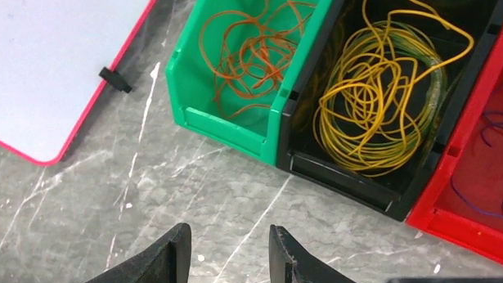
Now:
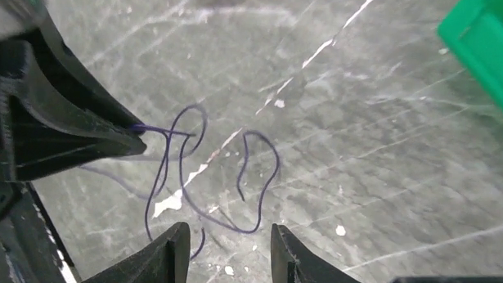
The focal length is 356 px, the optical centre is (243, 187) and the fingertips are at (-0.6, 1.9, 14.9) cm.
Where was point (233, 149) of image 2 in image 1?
[118, 249]
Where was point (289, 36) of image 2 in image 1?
[113, 163]
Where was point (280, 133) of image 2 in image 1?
[139, 222]
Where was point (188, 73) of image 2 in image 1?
[66, 219]
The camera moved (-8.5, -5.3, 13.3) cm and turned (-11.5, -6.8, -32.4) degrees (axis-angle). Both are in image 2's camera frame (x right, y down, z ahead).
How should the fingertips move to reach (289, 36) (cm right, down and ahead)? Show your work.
Match in image 1: (113, 163)
Lens distortion: small
Without the rotation = (113, 163) rotated by (11.5, 6.8, 32.4) degrees = (205, 38)
Disparity in x = 205 - 289 = -84 px
Pixels from centre = 205 - 243 = -38 px
Depth = (focal length × move right - pixels from centre × move ahead) / disparity = (356 × (-8.5) - (-38) × 13.3) / (-84) = (-3026 - (-505.4)) / (-84) = -2520.6 / (-84) = 30.0 cm
Right of the camera = (x - centre x) × depth / focal length = (289 - 243) × 30.0 / 356 = 3.9 cm
Down from the camera = (y - centre y) × depth / focal length = (36 - 187) × 30.0 / 356 = -12.7 cm
Offset = (right, down, depth) - fingertips = (3.9, -12.7, 30.0) - (-0.6, 1.9, 14.9) = (4.5, -14.6, 15.1) cm
Would closing now pinch that exact spot? no
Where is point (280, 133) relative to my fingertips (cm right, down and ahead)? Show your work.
Match in image 1: (139, 222)
Lens distortion: small
Without the rotation = (139, 222) rotated by (11.5, 6.8, 32.4) degrees = (197, 105)
Disparity in x = 197 - 280 = -83 px
Pixels from centre = 197 - 243 = -46 px
Depth = (focal length × move right - pixels from centre × move ahead) / disparity = (356 × (-8.5) - (-46) × 13.3) / (-83) = (-3026 - (-611.8)) / (-83) = -2414.2 / (-83) = 29.1 cm
Right of the camera = (x - centre x) × depth / focal length = (280 - 243) × 29.1 / 356 = 3.0 cm
Down from the camera = (y - centre y) × depth / focal length = (133 - 187) × 29.1 / 356 = -4.4 cm
Offset = (right, down, depth) - fingertips = (3.0, -4.4, 29.1) - (-0.6, 1.9, 14.9) = (3.6, -6.3, 14.2) cm
Would closing now pinch that exact spot? no
